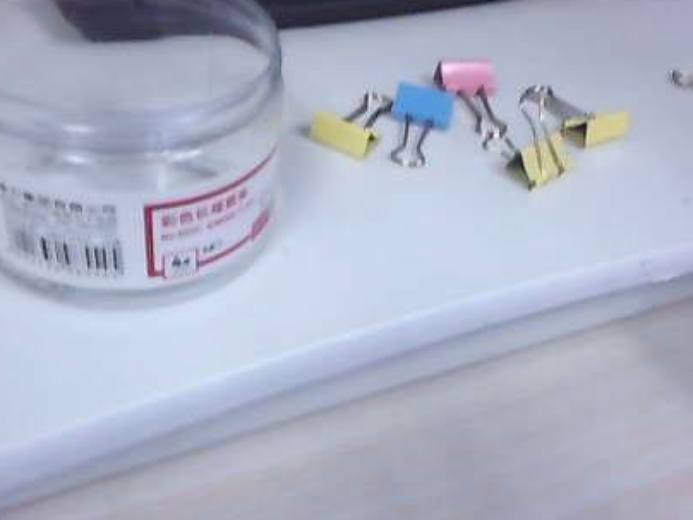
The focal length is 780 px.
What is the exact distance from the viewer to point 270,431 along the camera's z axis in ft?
0.912

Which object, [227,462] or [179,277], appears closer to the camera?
[179,277]

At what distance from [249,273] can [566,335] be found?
147mm

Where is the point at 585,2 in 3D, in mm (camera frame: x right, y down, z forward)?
(138, -148, 461)

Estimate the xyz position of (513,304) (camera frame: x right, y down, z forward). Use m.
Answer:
(0.058, 0.016, 0.270)

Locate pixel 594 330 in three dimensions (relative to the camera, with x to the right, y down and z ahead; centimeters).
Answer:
(10.7, 3.0, 33.4)

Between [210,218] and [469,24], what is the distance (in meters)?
0.244

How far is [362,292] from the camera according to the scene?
25.9cm

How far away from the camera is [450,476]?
27.3cm

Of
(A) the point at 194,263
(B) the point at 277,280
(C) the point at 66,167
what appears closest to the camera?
(C) the point at 66,167

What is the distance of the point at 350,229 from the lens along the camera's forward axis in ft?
0.931

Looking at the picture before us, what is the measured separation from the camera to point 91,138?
20.4cm

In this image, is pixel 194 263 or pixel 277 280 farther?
pixel 277 280

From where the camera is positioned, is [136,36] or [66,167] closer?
[66,167]

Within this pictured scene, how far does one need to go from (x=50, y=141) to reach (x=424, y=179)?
0.502 feet

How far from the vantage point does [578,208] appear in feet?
1.020

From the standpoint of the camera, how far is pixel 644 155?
0.346 meters

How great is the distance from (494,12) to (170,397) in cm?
30.6

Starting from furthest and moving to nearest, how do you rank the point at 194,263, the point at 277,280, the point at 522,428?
1. the point at 522,428
2. the point at 277,280
3. the point at 194,263

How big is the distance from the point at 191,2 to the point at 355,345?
125mm

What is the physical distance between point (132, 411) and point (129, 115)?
0.079m

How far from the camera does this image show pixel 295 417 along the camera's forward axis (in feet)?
0.907

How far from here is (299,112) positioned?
337mm
